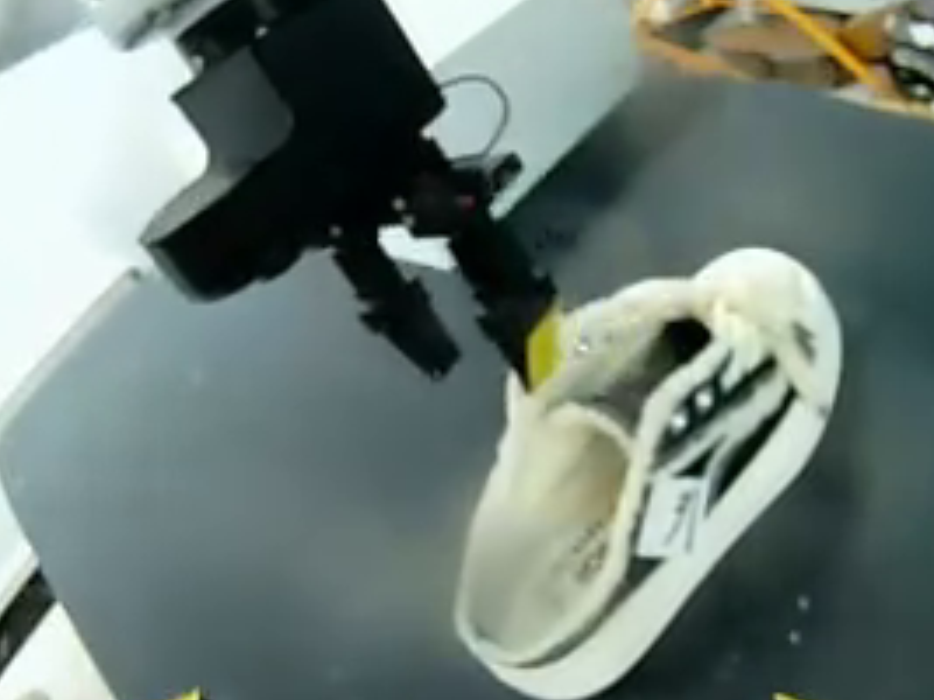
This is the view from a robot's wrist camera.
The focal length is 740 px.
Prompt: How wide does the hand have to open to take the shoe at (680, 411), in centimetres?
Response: 11.0

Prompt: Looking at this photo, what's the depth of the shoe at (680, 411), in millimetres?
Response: 278

